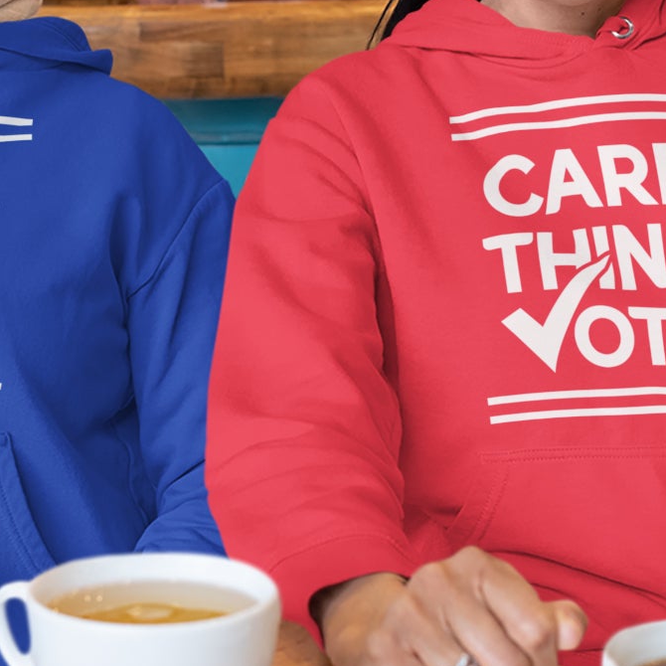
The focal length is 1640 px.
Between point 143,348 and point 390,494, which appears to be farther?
point 143,348

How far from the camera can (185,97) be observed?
1819 mm

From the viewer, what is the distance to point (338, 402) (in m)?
1.07

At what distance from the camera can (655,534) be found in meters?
1.15

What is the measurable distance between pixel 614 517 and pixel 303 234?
29 cm

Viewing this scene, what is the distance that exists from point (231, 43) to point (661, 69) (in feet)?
2.15

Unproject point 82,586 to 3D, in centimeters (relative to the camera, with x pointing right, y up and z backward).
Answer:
(-11, -11, -71)

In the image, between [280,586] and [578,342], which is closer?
[280,586]

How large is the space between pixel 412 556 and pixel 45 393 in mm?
335

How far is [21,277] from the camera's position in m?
1.27

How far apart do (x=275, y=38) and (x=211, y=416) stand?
844 millimetres

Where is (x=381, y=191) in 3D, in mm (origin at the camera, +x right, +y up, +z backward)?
(35, 103, -1186)

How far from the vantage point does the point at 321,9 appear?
1.94m

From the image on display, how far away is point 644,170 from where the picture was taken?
3.97 ft

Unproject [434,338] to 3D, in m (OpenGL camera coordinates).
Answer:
(0.07, 0.00, -1.16)

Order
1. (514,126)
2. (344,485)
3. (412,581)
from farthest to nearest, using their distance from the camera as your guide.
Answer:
1. (514,126)
2. (344,485)
3. (412,581)

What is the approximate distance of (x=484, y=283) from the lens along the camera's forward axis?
1165mm

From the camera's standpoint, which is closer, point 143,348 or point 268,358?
point 268,358

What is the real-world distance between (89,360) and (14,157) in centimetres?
18

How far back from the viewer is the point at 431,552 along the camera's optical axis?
1163mm

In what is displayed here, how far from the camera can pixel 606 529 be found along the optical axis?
1.14 metres

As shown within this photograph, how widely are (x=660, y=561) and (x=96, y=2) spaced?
1.34m

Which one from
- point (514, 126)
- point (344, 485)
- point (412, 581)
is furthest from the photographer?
point (514, 126)
